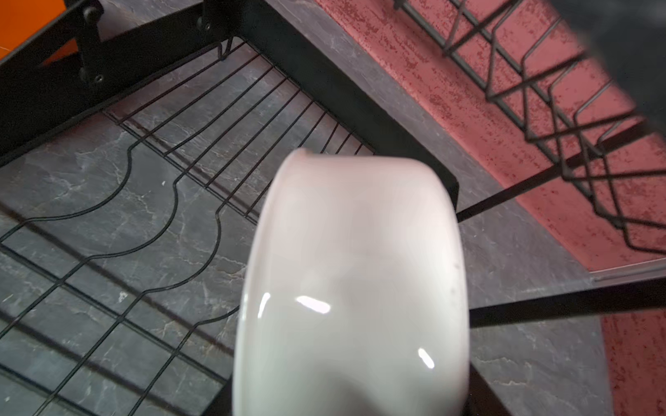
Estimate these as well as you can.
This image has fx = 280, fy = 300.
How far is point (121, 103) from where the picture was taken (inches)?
Maybe 9.0 inches.
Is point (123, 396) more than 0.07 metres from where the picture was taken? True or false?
true
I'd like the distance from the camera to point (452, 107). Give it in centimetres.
Approximately 45.2 centimetres.
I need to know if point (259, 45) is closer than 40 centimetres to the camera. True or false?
true
